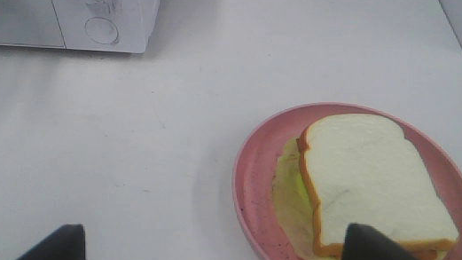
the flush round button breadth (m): 0.036
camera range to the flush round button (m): 0.493
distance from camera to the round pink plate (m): 0.421
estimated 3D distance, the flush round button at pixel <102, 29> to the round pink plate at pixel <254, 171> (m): 0.234
